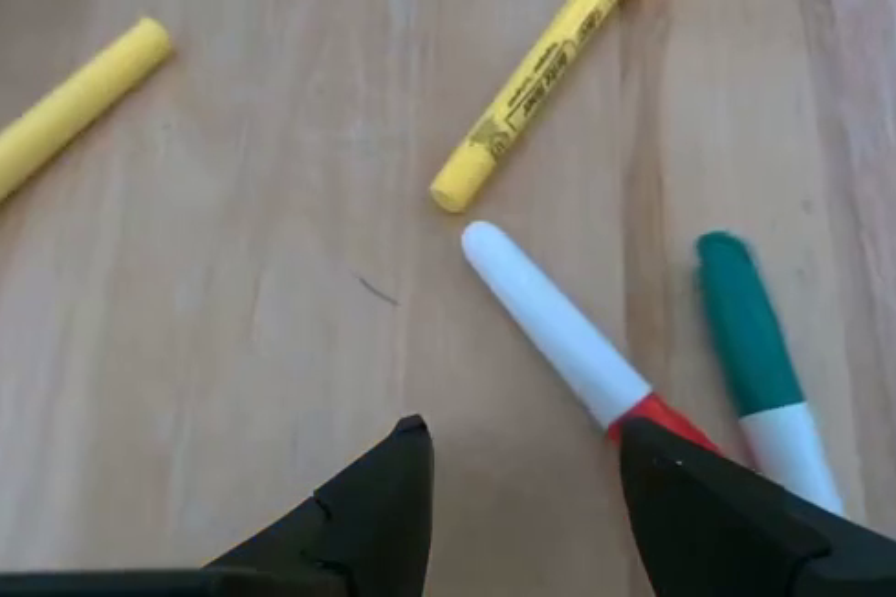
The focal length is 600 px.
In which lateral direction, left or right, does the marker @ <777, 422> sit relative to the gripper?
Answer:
It's right for the marker @ <777, 422>.
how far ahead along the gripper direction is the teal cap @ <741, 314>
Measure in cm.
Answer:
1.8 cm or so.
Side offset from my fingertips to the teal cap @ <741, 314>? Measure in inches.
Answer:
1.8 in to the right, more or less.
